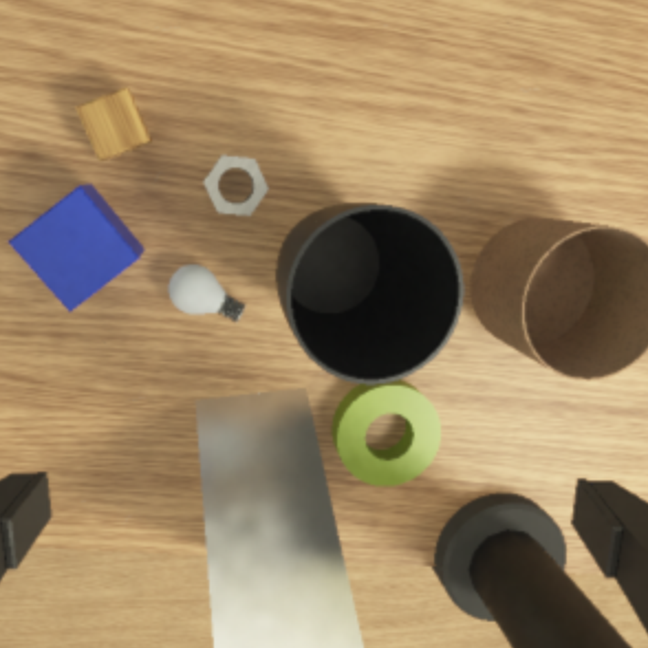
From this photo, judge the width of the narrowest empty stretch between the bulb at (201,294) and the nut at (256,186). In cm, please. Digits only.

3.3

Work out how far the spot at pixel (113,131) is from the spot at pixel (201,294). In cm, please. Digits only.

9.9

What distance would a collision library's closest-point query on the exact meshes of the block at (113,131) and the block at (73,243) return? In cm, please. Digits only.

1.5

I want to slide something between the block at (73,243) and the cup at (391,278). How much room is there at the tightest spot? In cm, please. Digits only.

7.3

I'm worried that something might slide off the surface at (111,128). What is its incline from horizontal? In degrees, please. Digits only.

0

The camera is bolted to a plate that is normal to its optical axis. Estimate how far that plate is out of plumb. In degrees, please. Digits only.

75

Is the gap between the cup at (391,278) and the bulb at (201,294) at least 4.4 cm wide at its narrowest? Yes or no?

No.

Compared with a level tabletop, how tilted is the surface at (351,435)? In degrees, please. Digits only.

1

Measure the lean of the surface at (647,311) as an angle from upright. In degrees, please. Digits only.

0

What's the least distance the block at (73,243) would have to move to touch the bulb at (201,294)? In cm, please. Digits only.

2.1

